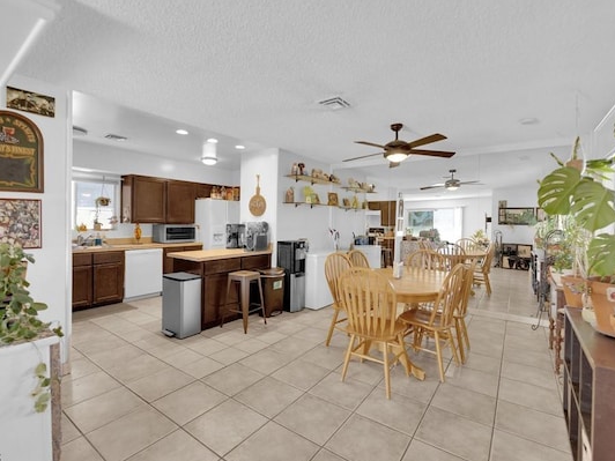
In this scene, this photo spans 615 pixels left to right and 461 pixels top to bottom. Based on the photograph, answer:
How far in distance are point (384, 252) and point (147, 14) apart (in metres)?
7.78

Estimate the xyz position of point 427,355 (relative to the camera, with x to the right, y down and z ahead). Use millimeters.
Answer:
(1169, 1217, 3149)

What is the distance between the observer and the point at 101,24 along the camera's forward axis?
1718 mm

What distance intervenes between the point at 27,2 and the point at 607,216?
106 inches

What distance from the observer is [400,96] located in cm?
265

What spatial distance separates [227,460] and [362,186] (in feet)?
16.7

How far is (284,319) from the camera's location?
13.6 ft

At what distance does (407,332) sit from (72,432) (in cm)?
255

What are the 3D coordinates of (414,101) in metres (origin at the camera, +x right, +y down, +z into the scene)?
(0.92, -1.12, 2.74)

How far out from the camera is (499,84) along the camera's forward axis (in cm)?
240

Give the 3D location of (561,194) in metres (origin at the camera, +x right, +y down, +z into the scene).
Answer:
(1.14, -0.16, 1.44)

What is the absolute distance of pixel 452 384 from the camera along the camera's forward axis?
101 inches

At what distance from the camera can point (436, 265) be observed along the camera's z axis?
4.23 metres

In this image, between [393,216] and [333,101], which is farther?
[393,216]

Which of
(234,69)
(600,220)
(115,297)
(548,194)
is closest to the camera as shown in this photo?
(600,220)

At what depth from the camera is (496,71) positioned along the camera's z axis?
2.18 meters

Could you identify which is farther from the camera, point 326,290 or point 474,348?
point 326,290

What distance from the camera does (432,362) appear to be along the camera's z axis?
2981mm

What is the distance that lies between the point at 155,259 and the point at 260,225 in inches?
77.1

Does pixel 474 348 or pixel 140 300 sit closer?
pixel 474 348

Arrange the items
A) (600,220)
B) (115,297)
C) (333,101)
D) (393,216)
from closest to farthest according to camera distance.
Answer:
(600,220)
(333,101)
(115,297)
(393,216)

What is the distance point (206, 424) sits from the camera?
2.03 meters

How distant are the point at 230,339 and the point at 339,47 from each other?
291 cm
